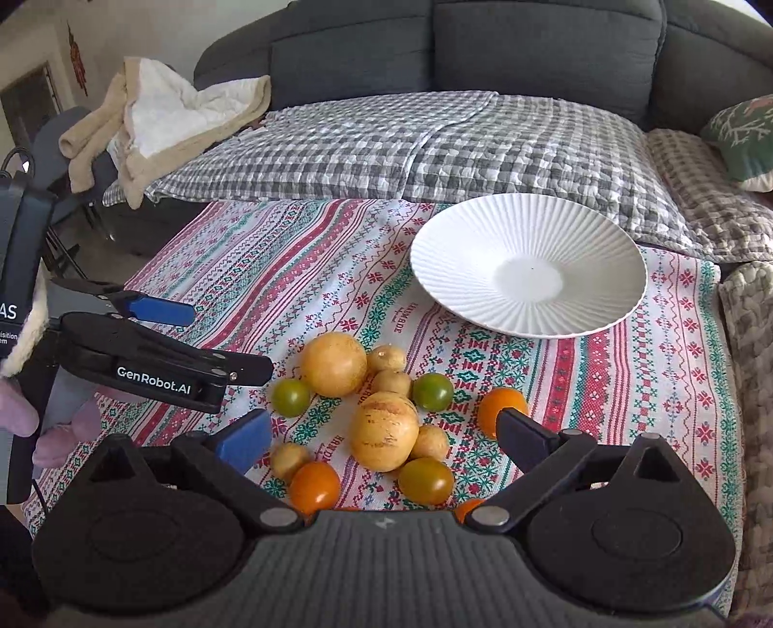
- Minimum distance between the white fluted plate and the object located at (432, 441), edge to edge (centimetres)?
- approximately 7.4 cm
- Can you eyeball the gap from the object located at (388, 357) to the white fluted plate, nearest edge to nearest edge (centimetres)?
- approximately 4.4 cm
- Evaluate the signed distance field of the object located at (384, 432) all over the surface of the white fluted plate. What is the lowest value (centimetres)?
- approximately 7.9 cm
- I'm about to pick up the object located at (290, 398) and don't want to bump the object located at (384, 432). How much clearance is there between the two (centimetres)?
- approximately 5.9 cm
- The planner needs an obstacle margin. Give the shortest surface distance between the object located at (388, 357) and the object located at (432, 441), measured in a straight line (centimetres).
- approximately 5.5 cm
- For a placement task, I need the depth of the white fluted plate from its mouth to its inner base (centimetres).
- approximately 3.4 cm
